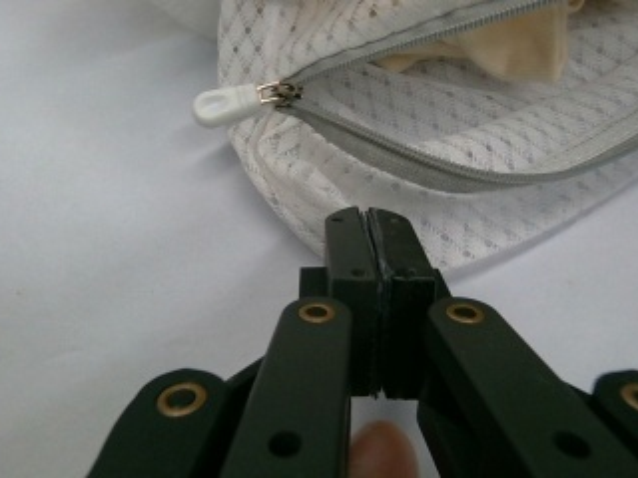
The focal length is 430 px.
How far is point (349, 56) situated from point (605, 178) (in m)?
0.075

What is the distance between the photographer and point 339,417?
0.164 ft

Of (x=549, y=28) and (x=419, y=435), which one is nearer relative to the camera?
(x=419, y=435)

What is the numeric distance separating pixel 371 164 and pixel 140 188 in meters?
0.071

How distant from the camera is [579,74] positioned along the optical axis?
0.470ft

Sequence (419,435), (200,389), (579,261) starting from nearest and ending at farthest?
1. (200,389)
2. (419,435)
3. (579,261)

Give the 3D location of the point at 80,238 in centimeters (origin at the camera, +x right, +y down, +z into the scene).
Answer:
(-6.7, 0.0, 12.2)

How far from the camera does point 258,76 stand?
12.1cm

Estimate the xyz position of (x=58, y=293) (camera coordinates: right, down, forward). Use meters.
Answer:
(-0.069, 0.014, 0.114)

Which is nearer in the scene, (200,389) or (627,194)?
(200,389)

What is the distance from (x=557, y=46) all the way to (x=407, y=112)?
0.154 feet

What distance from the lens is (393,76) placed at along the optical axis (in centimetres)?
13.9

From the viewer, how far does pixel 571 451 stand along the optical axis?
0.047 metres

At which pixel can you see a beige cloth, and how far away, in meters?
(515,50), 0.128 meters

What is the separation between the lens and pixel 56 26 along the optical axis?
169mm

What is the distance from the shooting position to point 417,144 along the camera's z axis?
0.128 metres

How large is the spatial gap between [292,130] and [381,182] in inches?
1.05

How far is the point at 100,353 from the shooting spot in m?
0.106
